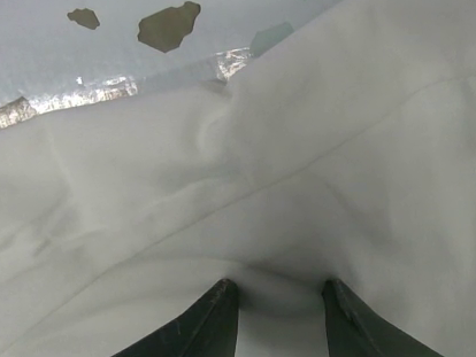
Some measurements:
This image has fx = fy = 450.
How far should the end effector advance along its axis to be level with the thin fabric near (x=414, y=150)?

Approx. 0.021 m.

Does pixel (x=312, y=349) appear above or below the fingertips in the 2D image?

Below.

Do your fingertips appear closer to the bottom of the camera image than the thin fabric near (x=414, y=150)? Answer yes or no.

Yes.

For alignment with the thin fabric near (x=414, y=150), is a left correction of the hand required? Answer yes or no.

No.

